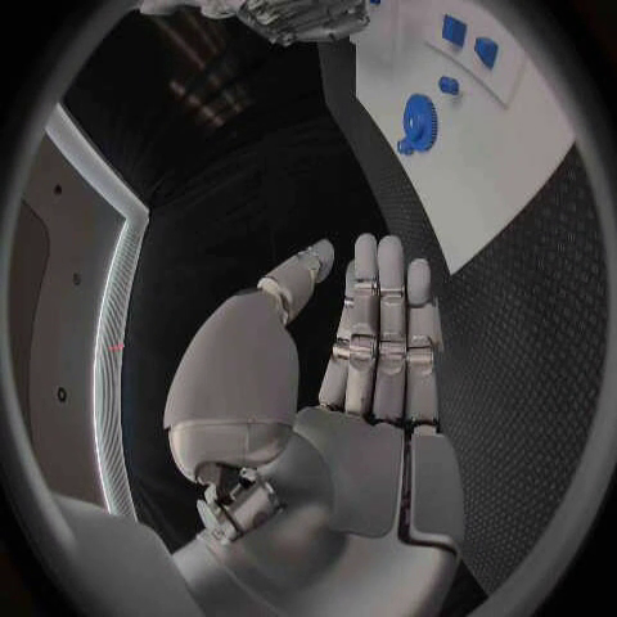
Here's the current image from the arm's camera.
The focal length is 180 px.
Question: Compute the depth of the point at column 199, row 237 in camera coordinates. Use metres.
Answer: That's 1.039 m.

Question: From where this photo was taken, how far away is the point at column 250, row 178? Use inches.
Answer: 42.5 in from the camera.

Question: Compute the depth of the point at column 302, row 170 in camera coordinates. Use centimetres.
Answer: 101.3 cm.

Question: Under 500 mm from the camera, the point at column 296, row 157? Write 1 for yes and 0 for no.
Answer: 0

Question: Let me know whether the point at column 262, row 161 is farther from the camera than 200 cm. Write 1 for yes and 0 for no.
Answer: 0

